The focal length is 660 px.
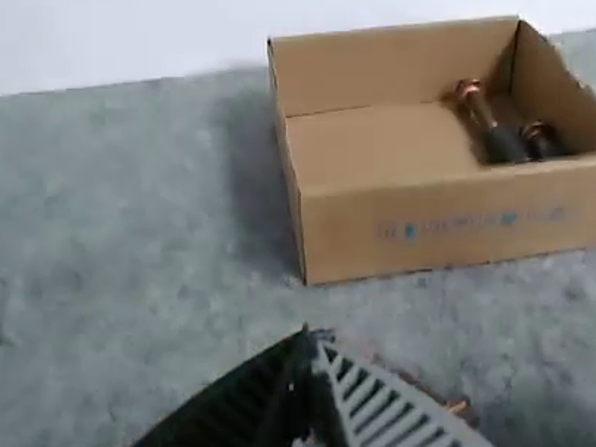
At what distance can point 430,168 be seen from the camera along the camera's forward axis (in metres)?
0.357

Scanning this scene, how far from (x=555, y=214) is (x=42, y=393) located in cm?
22.3

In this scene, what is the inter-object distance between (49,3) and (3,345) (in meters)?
0.237

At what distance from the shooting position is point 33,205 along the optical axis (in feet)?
1.202

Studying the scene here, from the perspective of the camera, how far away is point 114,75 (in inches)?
18.29

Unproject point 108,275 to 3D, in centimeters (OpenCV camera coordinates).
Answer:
(-8.8, 2.4, 31.8)

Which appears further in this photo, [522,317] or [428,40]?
[428,40]

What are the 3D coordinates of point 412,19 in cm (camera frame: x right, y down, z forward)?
(8.0, -14.3, 46.6)

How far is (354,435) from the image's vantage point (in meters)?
0.101

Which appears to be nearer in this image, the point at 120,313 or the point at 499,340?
the point at 499,340

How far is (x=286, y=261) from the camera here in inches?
12.39

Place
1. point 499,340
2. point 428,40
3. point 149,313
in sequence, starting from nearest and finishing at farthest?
1. point 499,340
2. point 149,313
3. point 428,40

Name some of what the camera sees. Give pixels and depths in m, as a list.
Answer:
- cardboard box (468, 222): 0.277 m

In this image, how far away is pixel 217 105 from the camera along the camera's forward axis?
0.437 meters

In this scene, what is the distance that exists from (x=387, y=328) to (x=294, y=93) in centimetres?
17.6

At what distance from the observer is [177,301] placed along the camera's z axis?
30.0 cm

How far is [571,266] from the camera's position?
0.968ft

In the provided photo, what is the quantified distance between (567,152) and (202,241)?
0.194 meters
